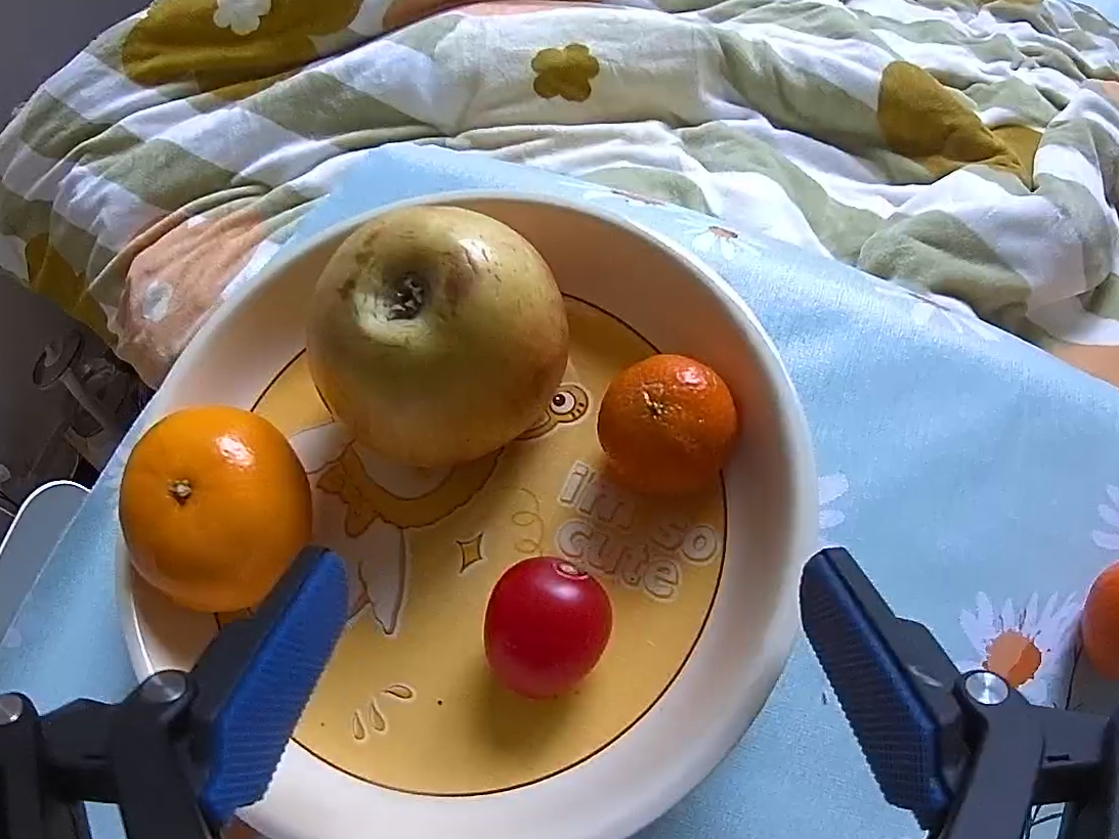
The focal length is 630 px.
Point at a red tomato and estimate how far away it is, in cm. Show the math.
Position in the image: (547, 625)
Opposite edges: (488, 600), (600, 656)
Size in pixels = sqrt((600 - 488)**2 + (656 - 600)**2) = 125 px
Real size ~ 2.9 cm
Distance = focal length * real size / size in pixels = 630 * 2.9 / 125 = 14.6 cm
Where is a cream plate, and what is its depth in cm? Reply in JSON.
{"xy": [416, 773], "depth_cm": 14.1}
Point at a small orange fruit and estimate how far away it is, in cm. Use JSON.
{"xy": [211, 495], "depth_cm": 13.8}
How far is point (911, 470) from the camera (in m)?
0.173
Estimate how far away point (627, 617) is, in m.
0.157
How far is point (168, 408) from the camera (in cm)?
17.7
